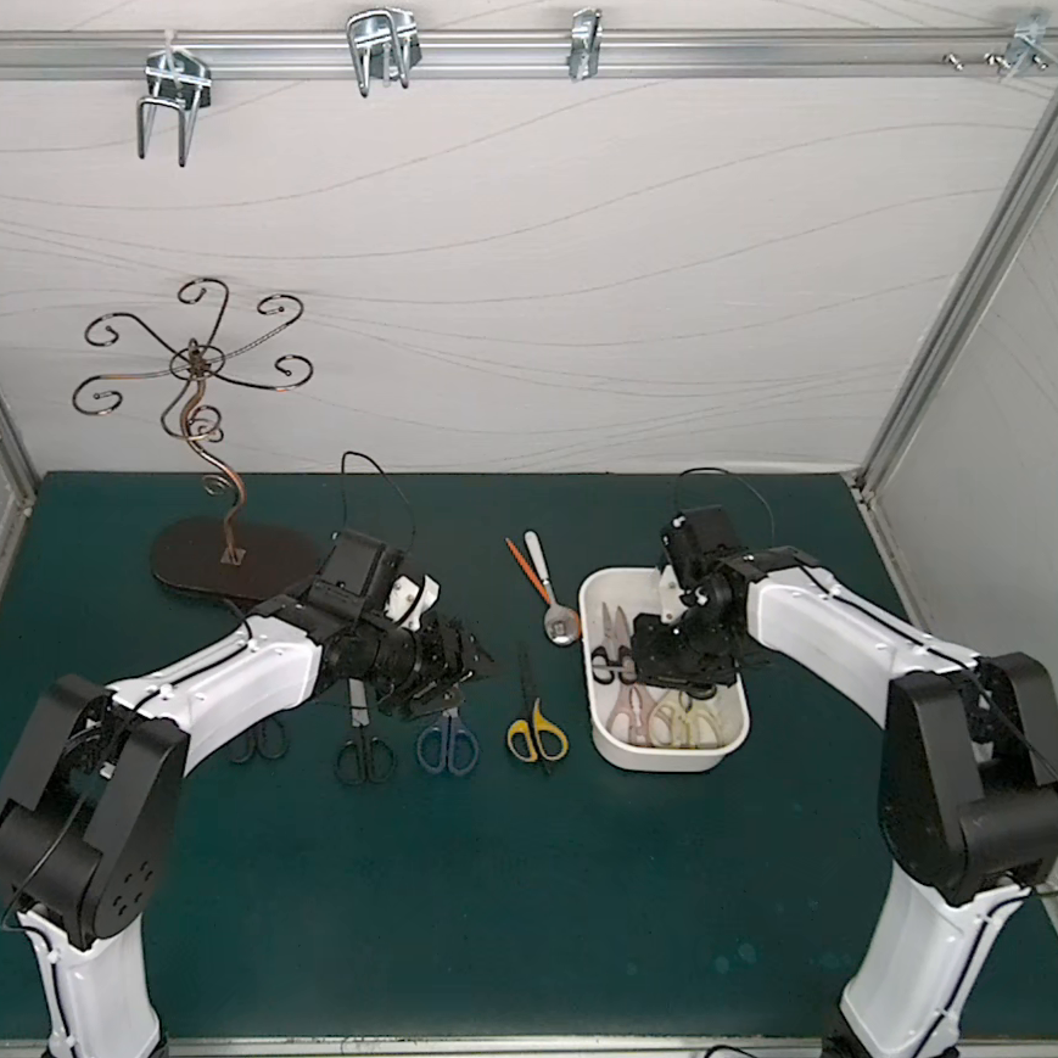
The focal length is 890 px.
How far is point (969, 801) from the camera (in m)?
0.513
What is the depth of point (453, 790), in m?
0.953
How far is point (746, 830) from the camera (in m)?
0.923
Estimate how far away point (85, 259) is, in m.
1.007
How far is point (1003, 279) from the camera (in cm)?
100.3
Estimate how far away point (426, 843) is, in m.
0.918
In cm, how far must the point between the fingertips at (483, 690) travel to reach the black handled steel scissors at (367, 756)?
15.8
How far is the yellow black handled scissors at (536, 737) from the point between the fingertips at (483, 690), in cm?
11.9
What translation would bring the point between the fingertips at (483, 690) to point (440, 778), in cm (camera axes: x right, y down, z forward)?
-4.3, 10.3, 6.0
